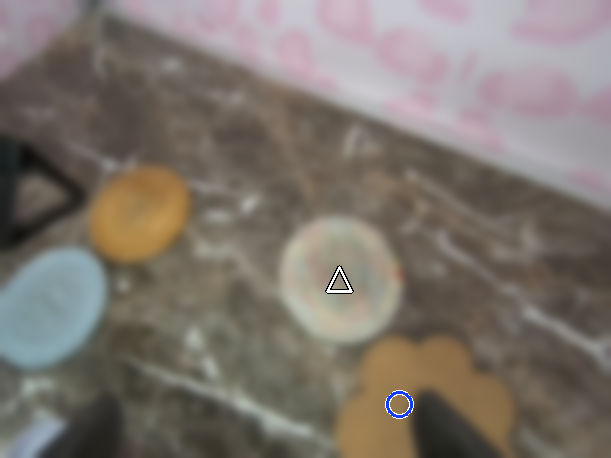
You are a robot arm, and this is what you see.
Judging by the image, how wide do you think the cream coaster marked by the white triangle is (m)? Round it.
0.10 meters

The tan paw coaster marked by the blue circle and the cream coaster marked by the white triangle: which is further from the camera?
The cream coaster

